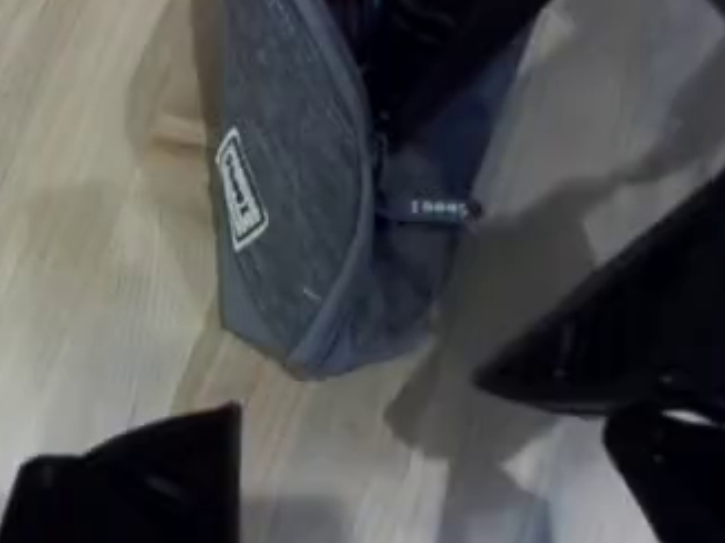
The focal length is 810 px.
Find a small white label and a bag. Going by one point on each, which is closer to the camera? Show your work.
Small white label: pixel (247, 218), depth ≈ 27.6 cm
Bag: pixel (346, 211), depth ≈ 24.2 cm
Depths: 24.2 < 27.6
Answer: bag
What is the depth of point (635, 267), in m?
0.184
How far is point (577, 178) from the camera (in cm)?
33.6
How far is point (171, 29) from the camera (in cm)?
32.9
